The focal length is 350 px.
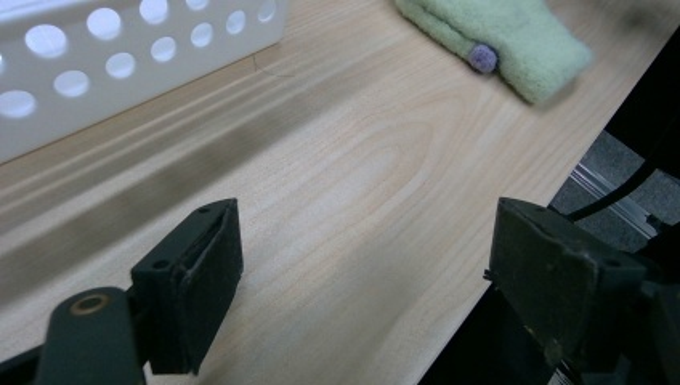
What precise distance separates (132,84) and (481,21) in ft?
0.53

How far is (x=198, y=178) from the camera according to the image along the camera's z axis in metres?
0.12

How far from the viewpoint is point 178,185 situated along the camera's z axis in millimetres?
119

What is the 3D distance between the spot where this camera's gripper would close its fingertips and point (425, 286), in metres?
0.03

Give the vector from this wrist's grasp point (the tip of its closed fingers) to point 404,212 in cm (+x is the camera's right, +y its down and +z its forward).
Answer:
(1.5, 0.0, 2.1)

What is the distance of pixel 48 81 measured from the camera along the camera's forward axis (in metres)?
0.10

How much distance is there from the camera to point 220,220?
81 mm

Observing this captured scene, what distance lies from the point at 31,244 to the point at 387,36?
0.17 meters

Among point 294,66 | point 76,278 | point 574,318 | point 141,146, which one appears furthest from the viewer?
point 294,66

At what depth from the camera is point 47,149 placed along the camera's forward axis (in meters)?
0.11

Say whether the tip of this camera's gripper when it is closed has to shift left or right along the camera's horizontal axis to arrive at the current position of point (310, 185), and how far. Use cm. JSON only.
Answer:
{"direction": "left", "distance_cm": 2.1}

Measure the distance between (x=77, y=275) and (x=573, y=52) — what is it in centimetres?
23.8

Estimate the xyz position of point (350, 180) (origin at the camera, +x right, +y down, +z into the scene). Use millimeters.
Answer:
(4, -5, 136)

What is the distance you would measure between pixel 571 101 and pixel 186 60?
0.655ft

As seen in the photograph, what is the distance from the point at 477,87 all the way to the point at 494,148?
0.04 meters

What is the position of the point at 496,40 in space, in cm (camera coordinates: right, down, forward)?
(8.0, -7.7, 17.6)

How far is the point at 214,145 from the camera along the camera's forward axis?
130 mm

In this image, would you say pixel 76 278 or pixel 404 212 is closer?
pixel 76 278

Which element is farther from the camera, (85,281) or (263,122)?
(263,122)

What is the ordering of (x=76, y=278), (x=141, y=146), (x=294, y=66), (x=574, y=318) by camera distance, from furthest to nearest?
(x=294, y=66) → (x=141, y=146) → (x=76, y=278) → (x=574, y=318)

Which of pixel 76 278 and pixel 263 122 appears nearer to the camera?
pixel 76 278

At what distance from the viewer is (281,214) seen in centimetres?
12.2

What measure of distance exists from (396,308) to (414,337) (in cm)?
1.0

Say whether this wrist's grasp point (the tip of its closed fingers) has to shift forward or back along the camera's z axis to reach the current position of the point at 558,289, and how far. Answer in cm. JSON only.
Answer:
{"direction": "back", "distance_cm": 4.6}

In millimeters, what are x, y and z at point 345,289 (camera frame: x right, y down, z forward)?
(2, 32, 115)

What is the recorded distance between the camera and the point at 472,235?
5.39 inches

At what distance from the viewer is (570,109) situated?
0.627 feet
